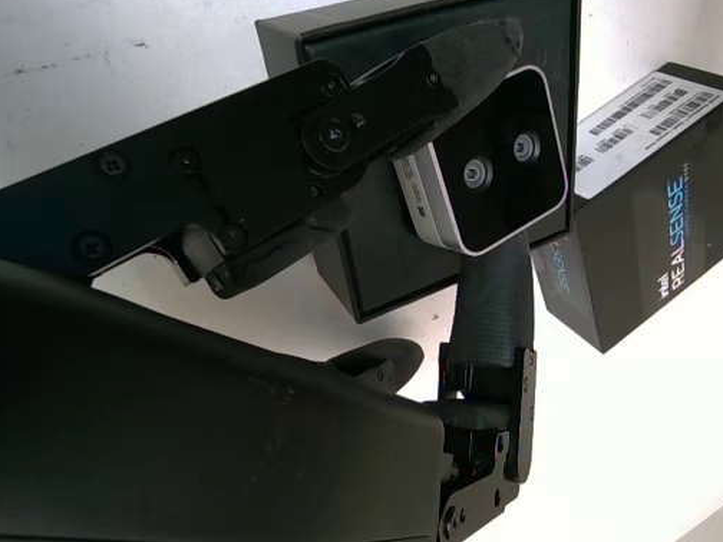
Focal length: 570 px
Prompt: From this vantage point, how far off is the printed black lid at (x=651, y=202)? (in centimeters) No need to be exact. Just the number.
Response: 22

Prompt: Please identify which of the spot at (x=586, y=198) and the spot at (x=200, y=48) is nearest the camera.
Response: spot at (x=200, y=48)

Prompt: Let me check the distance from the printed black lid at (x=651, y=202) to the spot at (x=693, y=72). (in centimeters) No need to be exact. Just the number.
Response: 6

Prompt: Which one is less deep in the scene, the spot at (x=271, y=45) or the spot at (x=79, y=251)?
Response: spot at (x=79, y=251)

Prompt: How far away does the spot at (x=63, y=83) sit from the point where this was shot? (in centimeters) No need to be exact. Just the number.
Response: 15

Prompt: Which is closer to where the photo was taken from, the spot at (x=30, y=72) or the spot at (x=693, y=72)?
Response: spot at (x=30, y=72)

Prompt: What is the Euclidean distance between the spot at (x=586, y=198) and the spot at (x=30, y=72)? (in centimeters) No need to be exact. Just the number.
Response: 18

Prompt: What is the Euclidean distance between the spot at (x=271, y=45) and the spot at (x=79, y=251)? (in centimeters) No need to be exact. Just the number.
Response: 10

